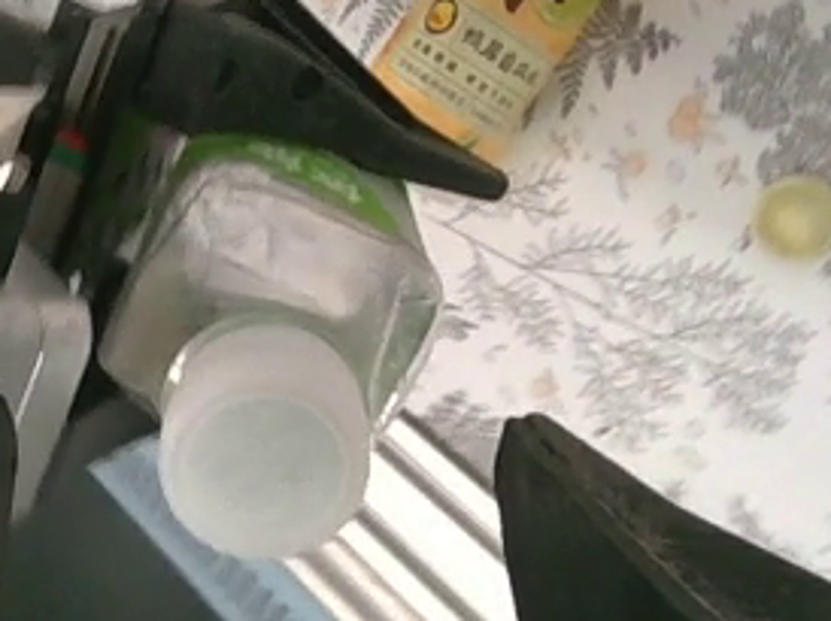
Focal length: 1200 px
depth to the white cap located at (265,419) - 0.20 metres
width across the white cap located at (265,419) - 0.04 metres
